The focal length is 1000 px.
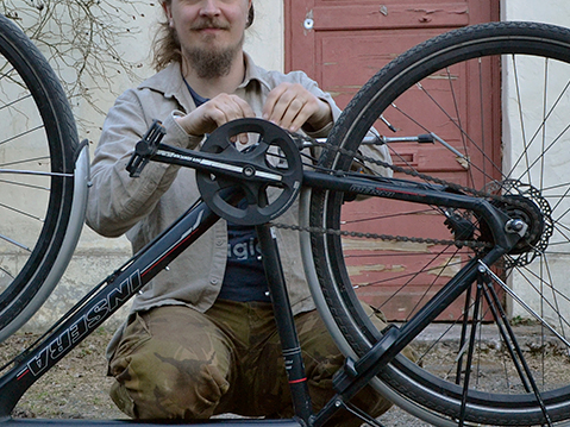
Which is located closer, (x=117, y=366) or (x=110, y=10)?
(x=117, y=366)

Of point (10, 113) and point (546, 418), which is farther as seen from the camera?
point (10, 113)

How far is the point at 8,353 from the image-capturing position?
4743mm

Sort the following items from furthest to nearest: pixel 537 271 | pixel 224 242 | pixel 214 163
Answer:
pixel 537 271
pixel 224 242
pixel 214 163

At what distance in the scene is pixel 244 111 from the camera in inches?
87.3

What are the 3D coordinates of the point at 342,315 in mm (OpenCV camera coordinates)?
(122, 222, 2183)

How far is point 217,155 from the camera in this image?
2118 mm

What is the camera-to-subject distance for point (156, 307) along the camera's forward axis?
2443 millimetres

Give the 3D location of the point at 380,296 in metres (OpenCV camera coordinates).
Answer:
(0.43, 0.38, 4.64)

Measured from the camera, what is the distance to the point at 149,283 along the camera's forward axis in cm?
240

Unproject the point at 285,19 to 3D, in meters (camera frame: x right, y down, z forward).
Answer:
(0.00, -1.05, 5.44)

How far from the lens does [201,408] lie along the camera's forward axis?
7.37 ft

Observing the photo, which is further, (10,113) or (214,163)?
(10,113)

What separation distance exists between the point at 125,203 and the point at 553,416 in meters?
1.05

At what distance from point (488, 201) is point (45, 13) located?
3.80m

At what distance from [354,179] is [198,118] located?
369 millimetres

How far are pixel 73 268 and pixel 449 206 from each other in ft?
11.6

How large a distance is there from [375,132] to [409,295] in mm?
2118

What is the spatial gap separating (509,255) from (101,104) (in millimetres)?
3568

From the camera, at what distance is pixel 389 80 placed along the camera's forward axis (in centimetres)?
224

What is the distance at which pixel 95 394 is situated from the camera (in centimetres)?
410

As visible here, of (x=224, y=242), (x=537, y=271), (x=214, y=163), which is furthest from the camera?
(x=537, y=271)

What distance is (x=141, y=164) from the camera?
85.5 inches
